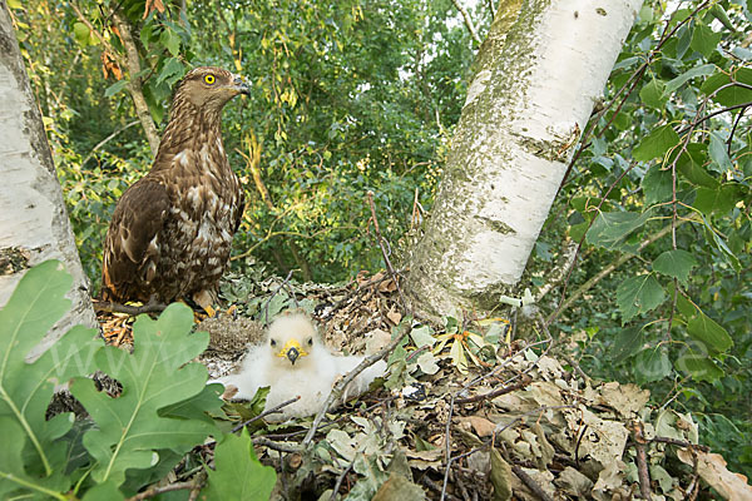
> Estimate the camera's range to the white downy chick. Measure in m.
0.687 m.
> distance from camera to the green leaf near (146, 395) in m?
0.359 m.
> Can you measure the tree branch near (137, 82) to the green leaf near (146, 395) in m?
0.947 m.
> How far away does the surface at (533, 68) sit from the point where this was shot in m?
0.688 m.
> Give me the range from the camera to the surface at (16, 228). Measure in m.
0.417 m.
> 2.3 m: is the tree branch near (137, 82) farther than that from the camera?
No.
